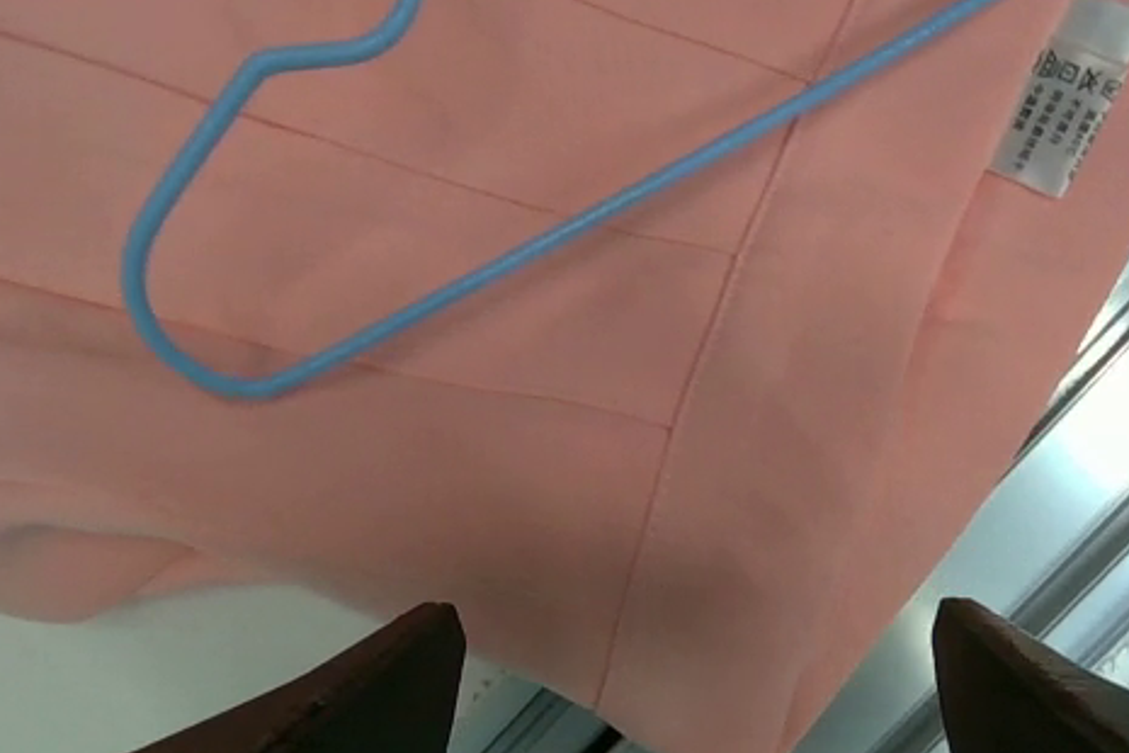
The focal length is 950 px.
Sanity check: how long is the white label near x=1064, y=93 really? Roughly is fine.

Estimated 41 mm.

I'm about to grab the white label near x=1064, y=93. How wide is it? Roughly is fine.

Around 18 mm across.

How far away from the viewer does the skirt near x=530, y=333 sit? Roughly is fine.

Estimated at 199 mm.

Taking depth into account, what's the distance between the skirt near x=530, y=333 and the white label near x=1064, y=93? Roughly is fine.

The distance is about 122 mm.

